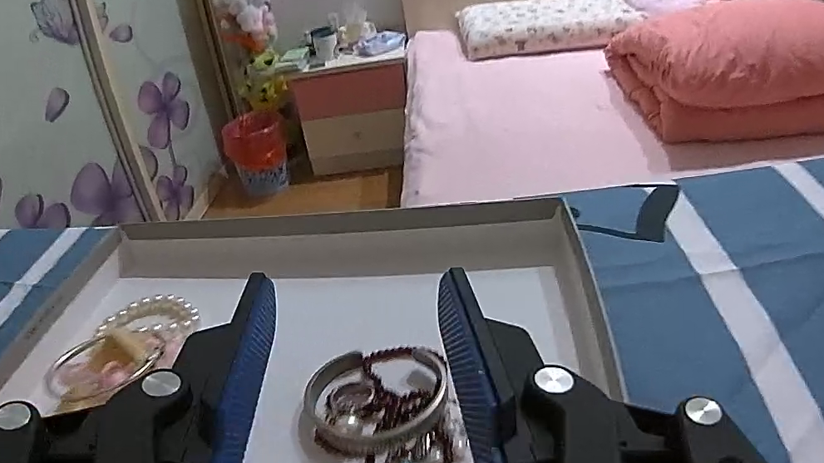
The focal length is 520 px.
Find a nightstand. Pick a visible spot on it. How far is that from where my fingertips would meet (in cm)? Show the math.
Where the fingertips would meet: at (362, 296), depth ≈ 12.9 cm
Nightstand: at (351, 101), depth ≈ 197.2 cm
Forward = object depth − fingertip depth = 197.2 − 12.9 = 184.3 cm
Right of the fingertips ≈ -2.7 cm
Down from the fingertips ≈ -24.2 cm
Distance = √(forward² + right² + down²) = √(184.3² + (-2.7)² + (-24.2)²) = 185.9 cm
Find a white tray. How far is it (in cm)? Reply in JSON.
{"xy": [356, 278], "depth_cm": 31.9}
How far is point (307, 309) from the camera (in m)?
0.300
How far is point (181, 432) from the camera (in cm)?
7.1
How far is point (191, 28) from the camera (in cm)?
209.5
